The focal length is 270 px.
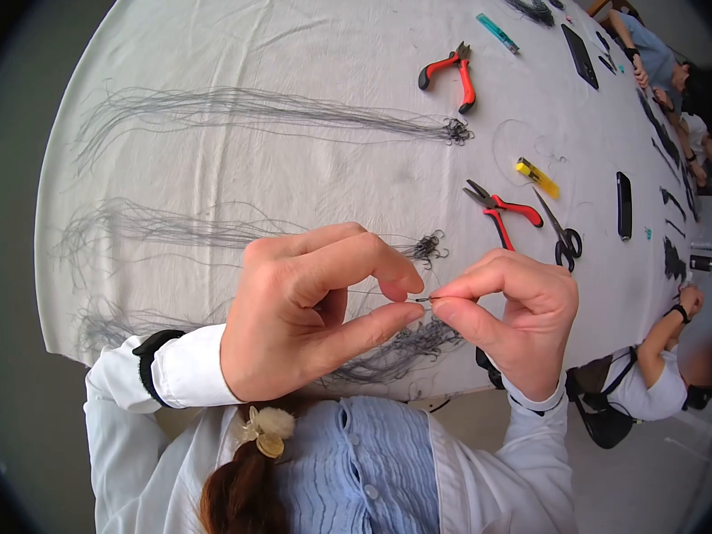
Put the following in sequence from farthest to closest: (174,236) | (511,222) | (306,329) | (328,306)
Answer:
(511,222), (174,236), (328,306), (306,329)

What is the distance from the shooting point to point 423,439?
0.649 feet

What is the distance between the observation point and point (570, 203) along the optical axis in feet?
1.011

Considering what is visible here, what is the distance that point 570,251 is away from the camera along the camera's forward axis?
308 millimetres

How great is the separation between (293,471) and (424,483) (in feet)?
0.304

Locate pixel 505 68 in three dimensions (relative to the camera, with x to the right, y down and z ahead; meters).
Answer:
(0.209, -0.286, 0.269)

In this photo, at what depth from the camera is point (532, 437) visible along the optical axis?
21.8 cm

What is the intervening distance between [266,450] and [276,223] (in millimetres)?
187

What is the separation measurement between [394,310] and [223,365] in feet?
0.305

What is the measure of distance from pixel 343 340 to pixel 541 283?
4.07 inches

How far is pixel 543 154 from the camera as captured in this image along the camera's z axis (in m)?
0.292

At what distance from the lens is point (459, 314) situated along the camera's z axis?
0.130 meters

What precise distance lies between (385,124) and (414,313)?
0.678 ft

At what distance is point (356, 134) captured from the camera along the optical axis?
0.810 feet

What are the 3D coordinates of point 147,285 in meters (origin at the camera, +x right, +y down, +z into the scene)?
(-0.217, 0.019, 0.223)

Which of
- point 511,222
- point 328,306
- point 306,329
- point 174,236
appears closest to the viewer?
point 306,329

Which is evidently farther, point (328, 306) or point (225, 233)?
point (225, 233)

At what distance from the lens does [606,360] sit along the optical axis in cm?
68.2

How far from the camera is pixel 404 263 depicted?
119 millimetres

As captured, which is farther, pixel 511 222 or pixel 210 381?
pixel 511 222

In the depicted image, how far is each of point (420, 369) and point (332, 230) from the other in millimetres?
222

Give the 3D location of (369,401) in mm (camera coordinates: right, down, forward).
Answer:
(12, 131, 244)

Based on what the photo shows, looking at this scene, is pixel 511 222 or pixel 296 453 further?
pixel 511 222
